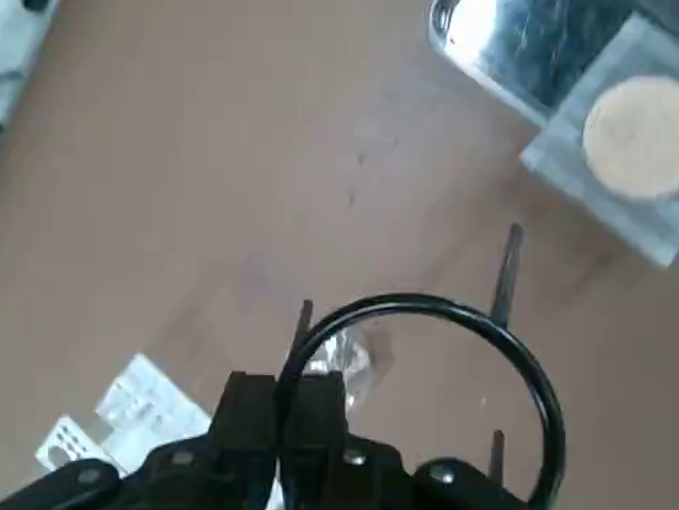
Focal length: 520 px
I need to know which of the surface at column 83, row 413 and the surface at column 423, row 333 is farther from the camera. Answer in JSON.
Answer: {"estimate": "surface at column 83, row 413"}
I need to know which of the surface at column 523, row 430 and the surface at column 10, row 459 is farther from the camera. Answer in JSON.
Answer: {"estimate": "surface at column 10, row 459"}
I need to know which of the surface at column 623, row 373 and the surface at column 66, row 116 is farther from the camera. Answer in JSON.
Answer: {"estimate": "surface at column 66, row 116"}
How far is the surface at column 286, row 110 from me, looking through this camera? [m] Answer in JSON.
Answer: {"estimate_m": 0.433}
